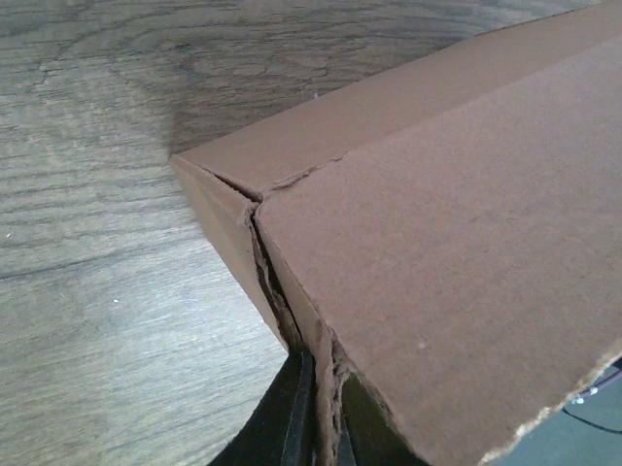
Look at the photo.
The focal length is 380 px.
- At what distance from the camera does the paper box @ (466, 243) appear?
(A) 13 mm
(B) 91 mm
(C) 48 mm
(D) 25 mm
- (B) 91 mm
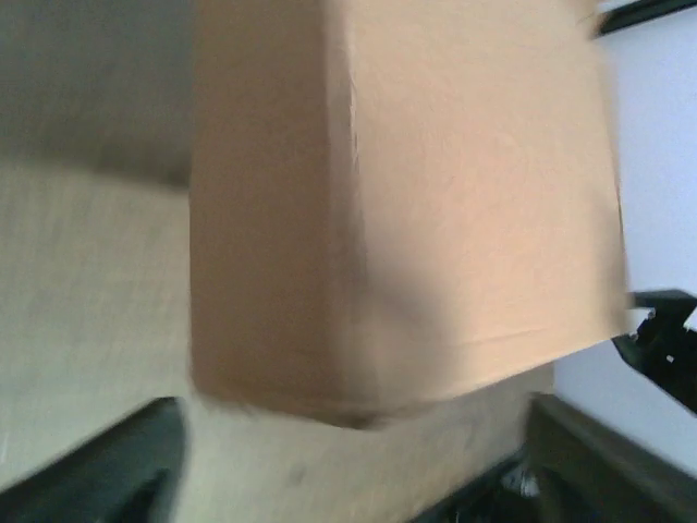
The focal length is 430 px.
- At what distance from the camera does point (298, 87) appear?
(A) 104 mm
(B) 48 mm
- (A) 104 mm
